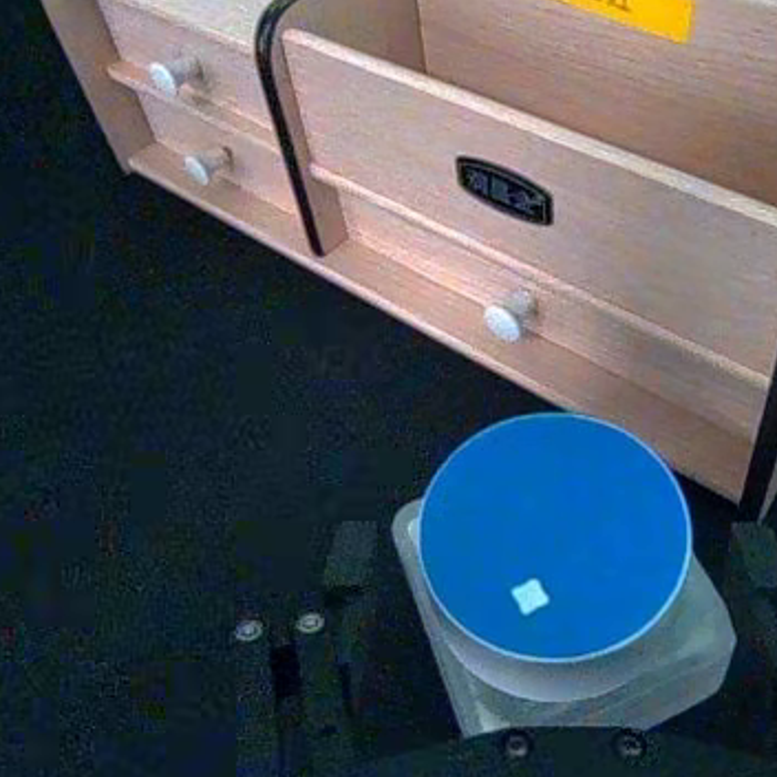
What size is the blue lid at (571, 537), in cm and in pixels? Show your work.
True span ≈ 5.2 cm
Edge pixels: (420, 537), (689, 537)
Span in pixels = 689 - 420 = 269 px
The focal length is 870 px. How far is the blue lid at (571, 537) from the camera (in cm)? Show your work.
Distance = focal length · true span / span in pixels = 870 · 5.2 / 269 = 16.8 cm
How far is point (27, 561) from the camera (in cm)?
23.1
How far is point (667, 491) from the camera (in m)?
0.174
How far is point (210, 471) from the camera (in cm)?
24.8
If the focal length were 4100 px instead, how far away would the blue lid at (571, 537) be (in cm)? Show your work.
Distance = focal length · true span / span in pixels = 4100 · 5.2 / 269 = 79.3 cm
